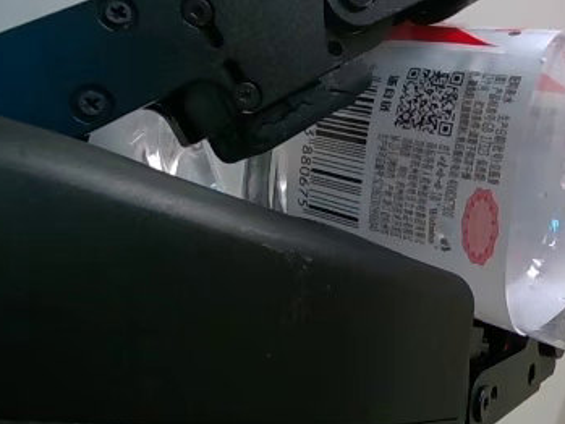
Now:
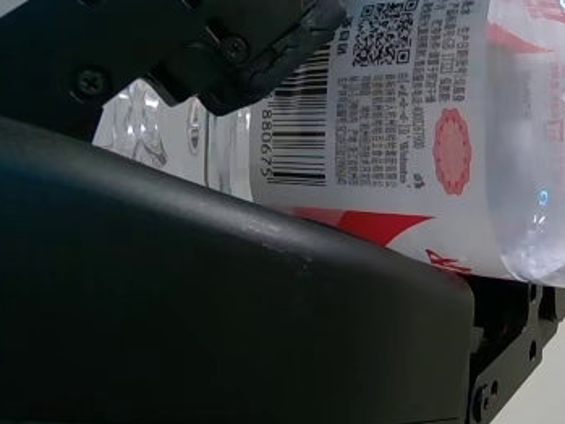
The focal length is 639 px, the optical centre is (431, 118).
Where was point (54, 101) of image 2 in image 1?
on the gripper
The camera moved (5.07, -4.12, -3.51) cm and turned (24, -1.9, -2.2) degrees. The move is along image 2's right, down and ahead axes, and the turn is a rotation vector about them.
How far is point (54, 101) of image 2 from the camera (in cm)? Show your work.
Match in image 1: it moves with the camera, so can't triangulate
Estimated depth ~ 7.0 cm
